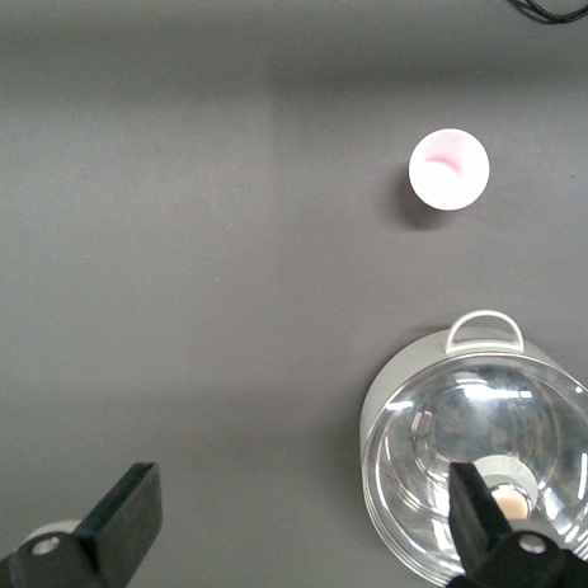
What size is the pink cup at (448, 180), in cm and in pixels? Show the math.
Real span ≈ 7.9 cm
Opposite edges: (448, 128), (448, 210)
Span in pixels = 210 - 128 = 82 px
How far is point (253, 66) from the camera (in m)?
0.56
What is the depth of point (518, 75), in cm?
53.9
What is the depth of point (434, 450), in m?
0.58
